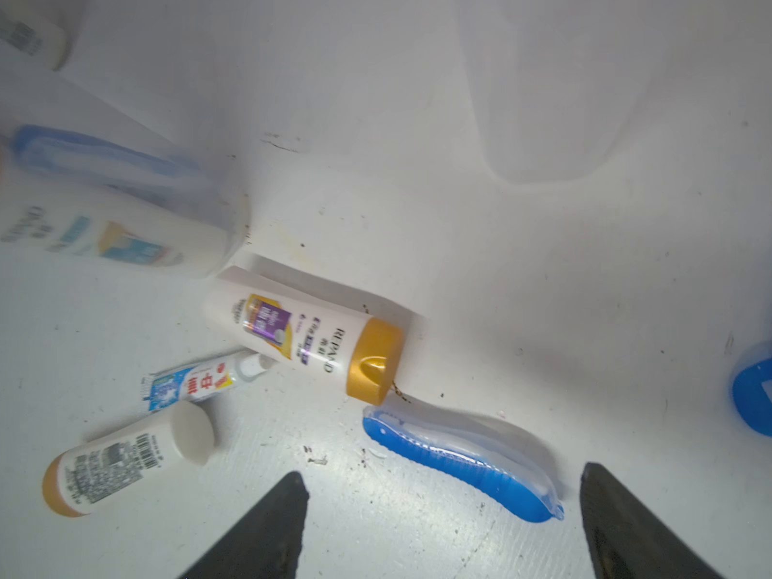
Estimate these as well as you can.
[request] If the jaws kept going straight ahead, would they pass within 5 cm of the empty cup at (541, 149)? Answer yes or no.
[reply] No
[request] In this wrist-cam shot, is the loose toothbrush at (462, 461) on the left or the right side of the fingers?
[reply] Right, I think.
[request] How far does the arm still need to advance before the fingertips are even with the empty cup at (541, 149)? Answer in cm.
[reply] Around 13.5 cm forward.
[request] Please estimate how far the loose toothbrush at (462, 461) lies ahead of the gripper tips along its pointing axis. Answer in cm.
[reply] About 5.0 cm.
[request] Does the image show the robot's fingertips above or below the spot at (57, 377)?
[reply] The robot's fingertips appear below the spot at (57, 377) in the image.
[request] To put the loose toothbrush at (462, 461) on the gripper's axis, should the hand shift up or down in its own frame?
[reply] You'd move down.
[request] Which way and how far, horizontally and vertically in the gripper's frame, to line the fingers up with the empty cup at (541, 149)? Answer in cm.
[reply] You'd move 6.4 cm right and 7.9 cm up.
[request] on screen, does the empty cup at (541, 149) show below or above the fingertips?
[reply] In the 2D image, the empty cup at (541, 149) is above the fingertips.
